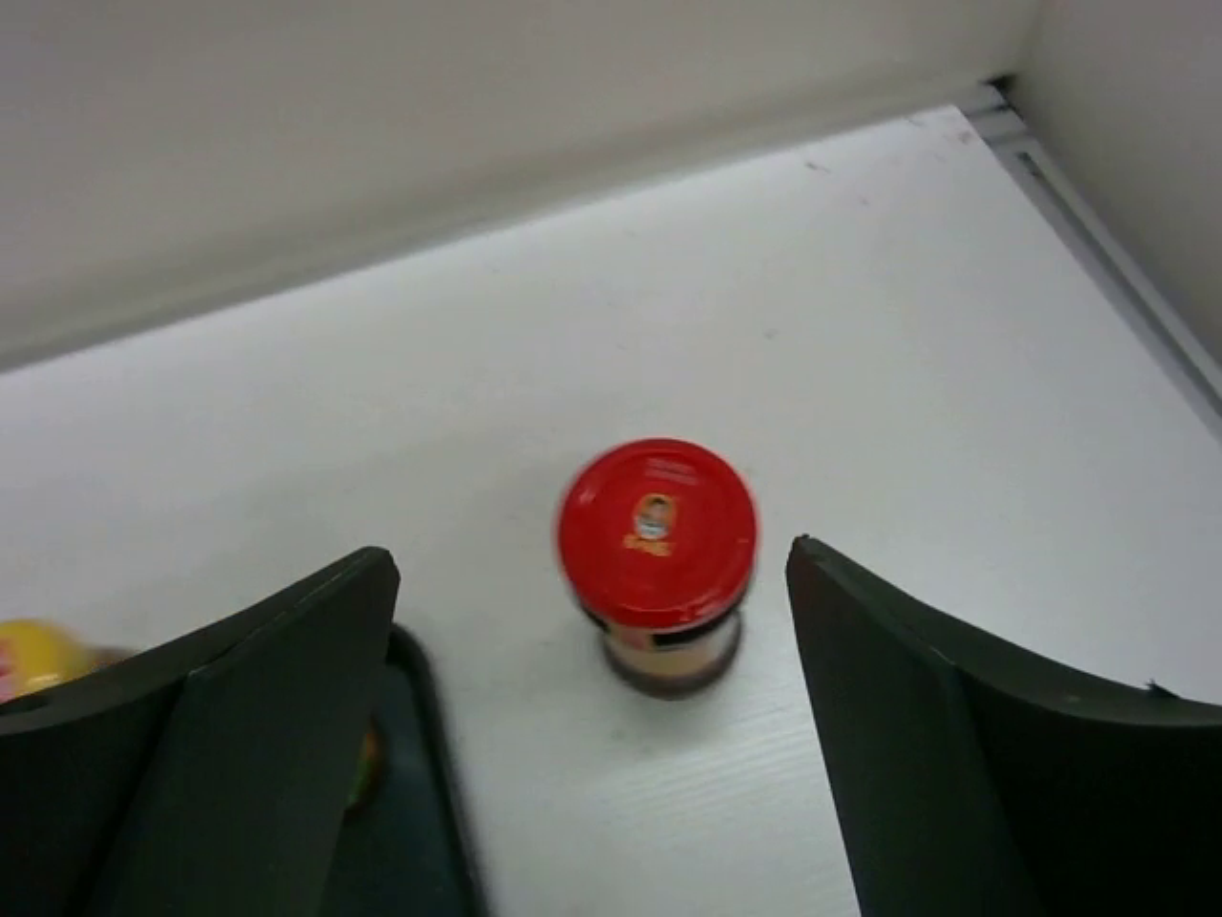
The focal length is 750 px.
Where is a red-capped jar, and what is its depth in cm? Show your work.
Pixel: (655, 526)
Edge pixels: (564, 568), (751, 568)
Size in the image = 751 - 564 = 187 px
Physical size ≈ 5.9 cm
Distance = focal length * physical size / size in the image = 750 * 5.9 / 187 = 23.7 cm
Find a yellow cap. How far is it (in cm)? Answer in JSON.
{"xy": [41, 654], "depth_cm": 18.3}
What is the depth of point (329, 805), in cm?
11.6
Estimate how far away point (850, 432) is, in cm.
40.0
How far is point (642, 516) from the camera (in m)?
0.24
